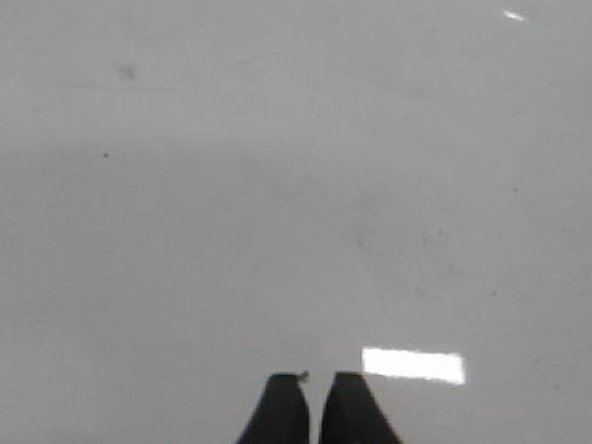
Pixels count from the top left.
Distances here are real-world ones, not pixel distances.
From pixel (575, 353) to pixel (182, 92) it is 9 centimetres.
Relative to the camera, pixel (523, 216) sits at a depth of 15 centimetres.
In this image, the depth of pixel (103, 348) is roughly 15 centimetres.
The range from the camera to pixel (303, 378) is 15 centimetres.
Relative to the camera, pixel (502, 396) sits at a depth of 15 centimetres.
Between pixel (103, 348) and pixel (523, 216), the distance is 8 centimetres.
